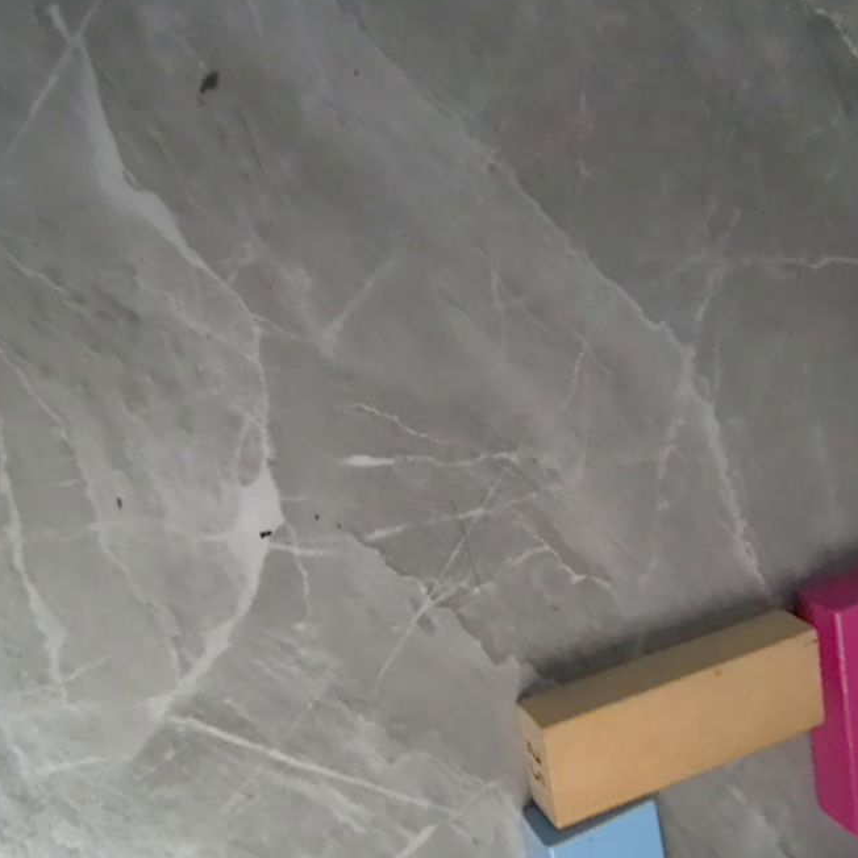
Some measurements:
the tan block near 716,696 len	77 mm
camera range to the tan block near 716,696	210 mm
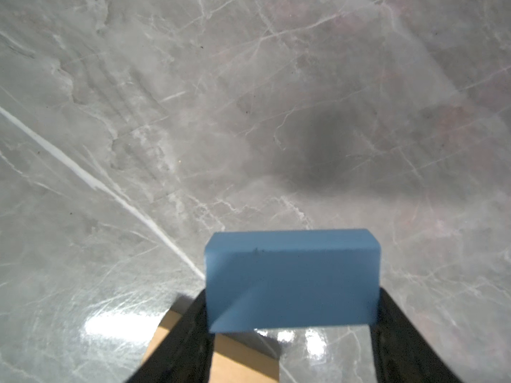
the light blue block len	57 mm
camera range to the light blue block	79 mm
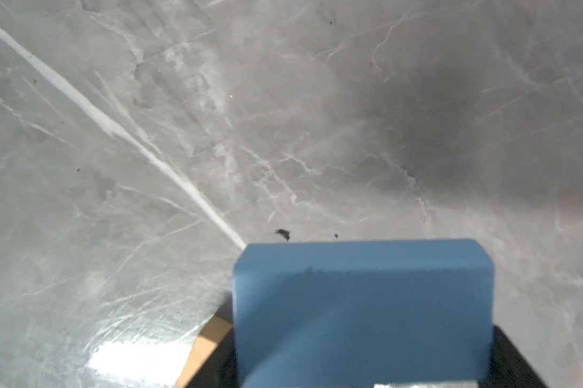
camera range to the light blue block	81 mm
